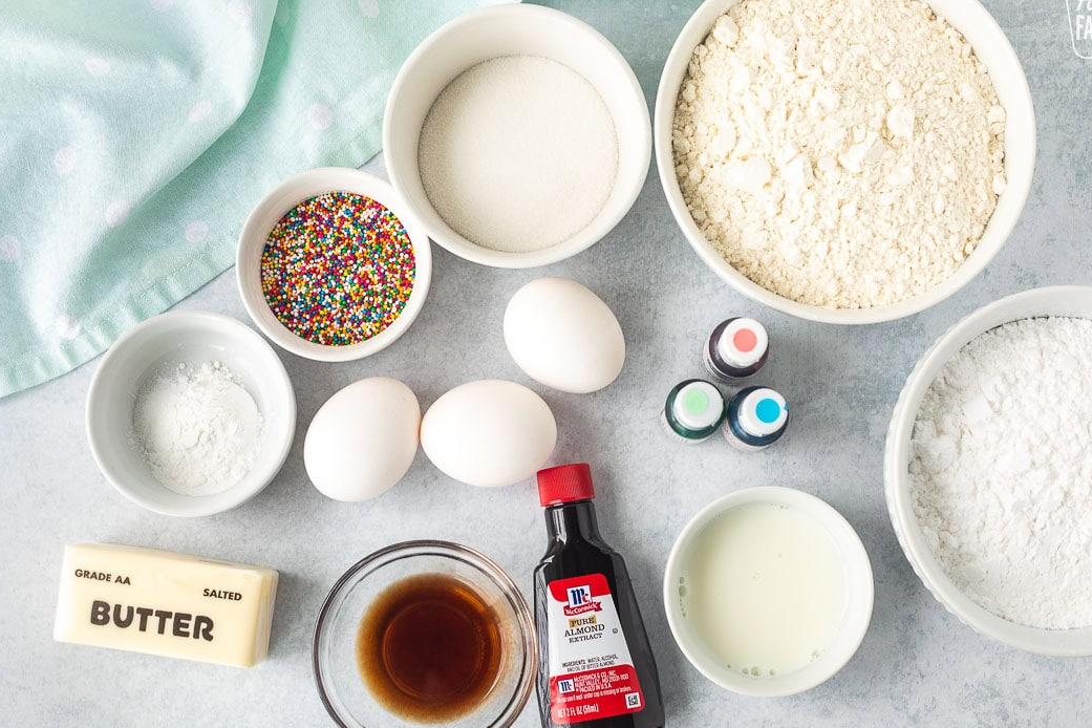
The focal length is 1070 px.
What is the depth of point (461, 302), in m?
0.447
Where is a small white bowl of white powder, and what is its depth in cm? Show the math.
Location: (517, 135)
Opposite edges: (387, 100), (646, 173)
Size in pixels = √((646 − 387)² + (173 − 100)²) = 269 px
True size ≈ 10.6 cm
Depth = focal length × true size / size in pixels = 1070 × 10.6 / 269 = 42.2 cm
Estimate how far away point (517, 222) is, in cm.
42.0
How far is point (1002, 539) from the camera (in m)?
0.398
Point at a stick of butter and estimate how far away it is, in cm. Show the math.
Location: (165, 603)
Opposite edges: (60, 591), (271, 618)
Size in pixels = √((271 − 60)² + (618 − 591)²) = 213 px
True size ≈ 8.4 cm
Depth = focal length × true size / size in pixels = 1070 × 8.4 / 213 = 42.2 cm
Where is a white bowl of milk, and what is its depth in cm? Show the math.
Location: (768, 591)
Opposite edges: (768, 487), (768, 697)
Size in pixels = 697 − 487 = 210 px
True size ≈ 8.4 cm
Depth = focal length × true size / size in pixels = 1070 × 8.4 / 210 = 42.8 cm
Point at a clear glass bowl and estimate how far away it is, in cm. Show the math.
Location: (358, 693)
Opposite edges: (320, 697), (529, 608)
Size in pixels = √((529 − 320)² + (697 − 608)²) = 227 px
True size ≈ 9.0 cm
Depth = focal length × true size / size in pixels = 1070 × 9.0 / 227 = 42.4 cm
